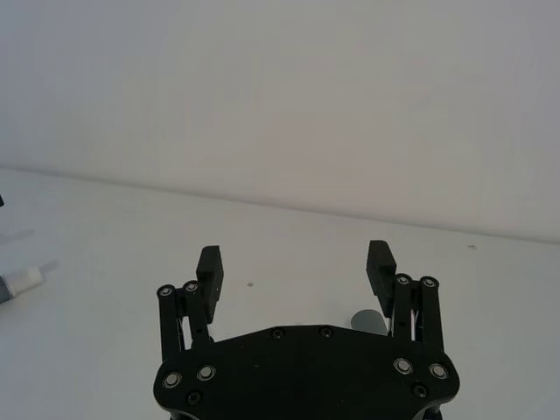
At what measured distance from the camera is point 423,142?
14.62 inches

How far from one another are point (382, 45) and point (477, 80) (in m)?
0.097

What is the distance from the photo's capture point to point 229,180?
0.469 meters

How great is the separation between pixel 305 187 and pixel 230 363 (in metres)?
0.345

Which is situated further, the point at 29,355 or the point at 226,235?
the point at 226,235

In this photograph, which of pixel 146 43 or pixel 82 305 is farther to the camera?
pixel 146 43

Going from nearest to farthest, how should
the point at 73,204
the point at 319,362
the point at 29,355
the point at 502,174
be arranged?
the point at 319,362 < the point at 29,355 < the point at 502,174 < the point at 73,204

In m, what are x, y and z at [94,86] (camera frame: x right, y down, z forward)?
(-0.248, -0.164, 0.453)

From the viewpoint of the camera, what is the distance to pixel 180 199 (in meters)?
0.483

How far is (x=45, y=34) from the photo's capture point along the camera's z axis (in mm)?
434

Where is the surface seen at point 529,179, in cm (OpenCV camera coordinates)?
(26.5, -3.2, 36.3)

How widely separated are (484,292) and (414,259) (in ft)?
0.235

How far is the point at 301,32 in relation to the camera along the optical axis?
351 mm

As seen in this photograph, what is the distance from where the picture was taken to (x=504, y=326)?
29.5 cm

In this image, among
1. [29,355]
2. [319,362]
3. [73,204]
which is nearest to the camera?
[319,362]

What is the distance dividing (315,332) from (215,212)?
0.352 m

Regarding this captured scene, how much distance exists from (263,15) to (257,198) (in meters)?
0.220

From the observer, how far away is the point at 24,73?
0.470 metres

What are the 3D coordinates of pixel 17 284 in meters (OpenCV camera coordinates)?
(-0.249, 0.071, 0.320)

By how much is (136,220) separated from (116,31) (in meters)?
0.230

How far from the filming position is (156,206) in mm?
466

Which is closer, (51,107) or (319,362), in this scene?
(319,362)

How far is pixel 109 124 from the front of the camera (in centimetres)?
47.8
